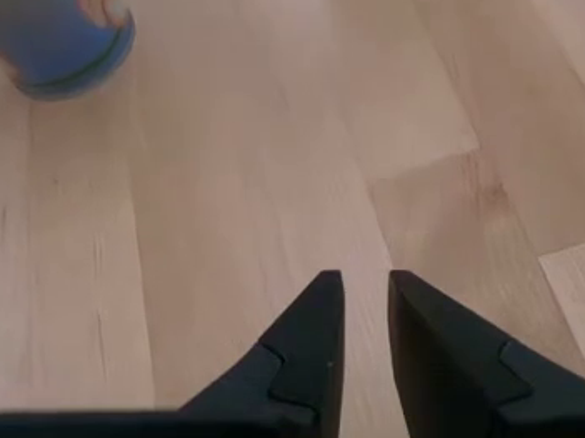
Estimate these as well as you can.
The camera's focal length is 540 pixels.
<question>In three-dimensional space, how far apart are pixel (300,115) and pixel (159,308)?
1: 4 inches
2: 6 inches
3: 8 inches</question>
<answer>1</answer>
<question>Tell me the distance between the camera and pixel (300,115).
1: 14 inches
2: 9 inches
3: 6 inches</question>
<answer>2</answer>
<question>Measure pixel (354,432) to pixel (72,402), straight line.
1: 2 inches
2: 1 inch
3: 4 inches</question>
<answer>3</answer>
<question>In this photo, does pixel (159,308) lie less than 12 inches from the point the shot was taken from?
1: Yes
2: No</question>
<answer>1</answer>
<question>Of pixel (464,219) and pixel (305,337), which lies nearer to the camera?
1: pixel (305,337)
2: pixel (464,219)</question>
<answer>1</answer>
<question>Pixel (484,199): more than 20 inches from the lens or not?
1: Yes
2: No</question>
<answer>2</answer>
<question>3 inches — is pixel (354,432) closer than that to the camera?
1: Yes
2: No</question>
<answer>2</answer>
